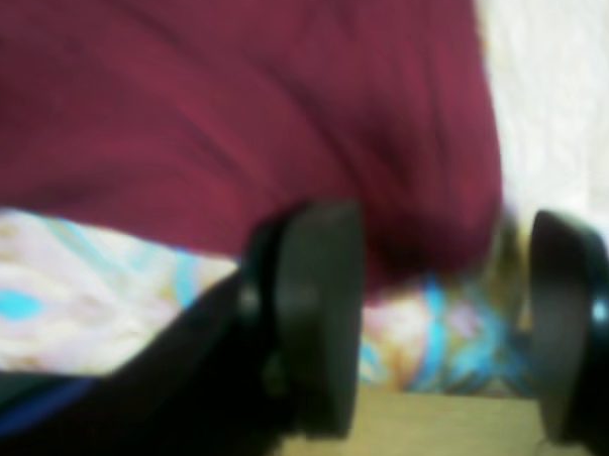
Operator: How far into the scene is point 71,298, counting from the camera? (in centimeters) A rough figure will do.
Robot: 21 cm.
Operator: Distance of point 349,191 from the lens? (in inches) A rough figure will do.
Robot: 7 in.
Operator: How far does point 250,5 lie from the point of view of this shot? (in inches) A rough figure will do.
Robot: 7 in.
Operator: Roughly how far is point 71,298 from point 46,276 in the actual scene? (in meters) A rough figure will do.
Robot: 0.01 m.
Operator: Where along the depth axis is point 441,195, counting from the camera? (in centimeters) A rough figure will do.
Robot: 16 cm.
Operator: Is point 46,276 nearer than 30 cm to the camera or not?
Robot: Yes.
